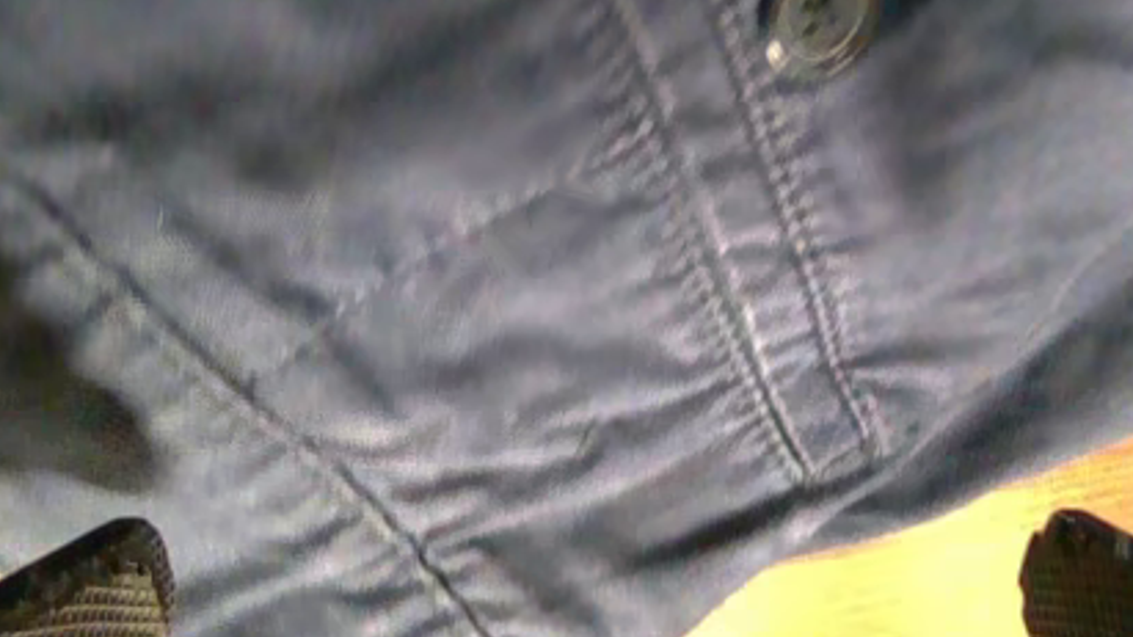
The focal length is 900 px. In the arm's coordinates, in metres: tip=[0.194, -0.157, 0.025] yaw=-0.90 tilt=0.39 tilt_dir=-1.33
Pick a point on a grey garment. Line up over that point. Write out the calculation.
Grey garment: pixel (296, 219)
Spot straight below the gripper: (516, 387)
Error right in the image ≈ -0.022 m
Error up in the image ≈ 0.030 m
Image right, in the arm's axes = (cos(yaw), sin(yaw)) = (cos(-0.90), sin(-0.90)) = (0.622, -0.783)
Image up, in the arm's axes = (-sin(yaw), cos(yaw)) = (0.783, 0.622)
Move = error right × image right + error up × image up = -0.022 × (0.622, -0.783) + 0.030 × (0.783, 0.622) = (0.010, 0.036) m
Target = tip + move = (0.194, -0.157) + (0.010, 0.036) = (0.204, -0.121) m
Length of the move = √(0.010² + 0.036²) = 0.037 m
Lined up before moving (within 0.02 m)? 0.037 ≥ 0.02, so no
